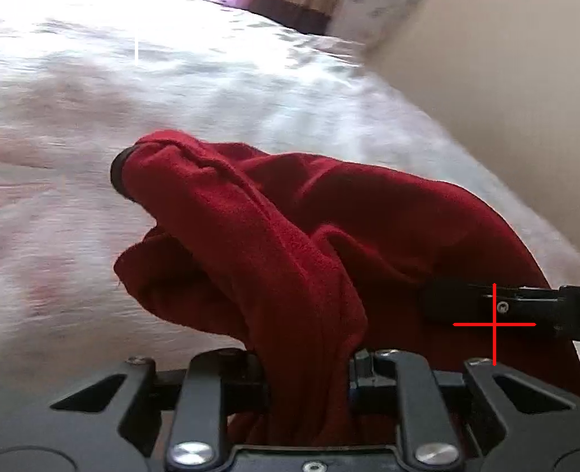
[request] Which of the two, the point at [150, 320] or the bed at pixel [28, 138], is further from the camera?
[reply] the bed at pixel [28, 138]
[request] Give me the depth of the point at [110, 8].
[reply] 746 mm
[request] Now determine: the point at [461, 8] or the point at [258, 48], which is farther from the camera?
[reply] the point at [461, 8]
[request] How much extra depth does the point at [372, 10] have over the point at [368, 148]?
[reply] 1205 mm
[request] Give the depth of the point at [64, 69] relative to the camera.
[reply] 451 mm
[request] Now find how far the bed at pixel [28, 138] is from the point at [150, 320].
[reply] 233 mm
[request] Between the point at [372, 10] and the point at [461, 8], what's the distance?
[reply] 474 mm
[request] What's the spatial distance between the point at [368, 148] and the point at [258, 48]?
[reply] 449 mm
